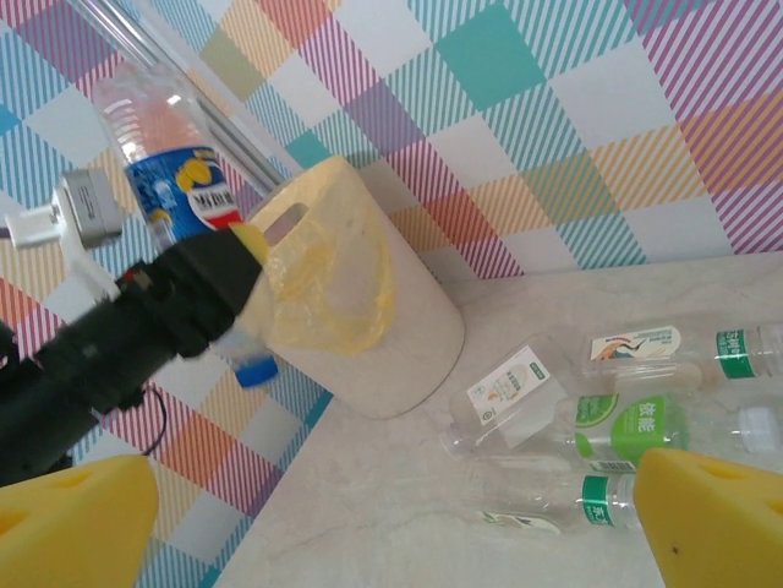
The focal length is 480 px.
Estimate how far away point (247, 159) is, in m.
0.81
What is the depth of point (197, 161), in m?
0.32
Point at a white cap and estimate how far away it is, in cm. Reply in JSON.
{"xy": [760, 429], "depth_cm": 34.0}
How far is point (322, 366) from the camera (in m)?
0.62
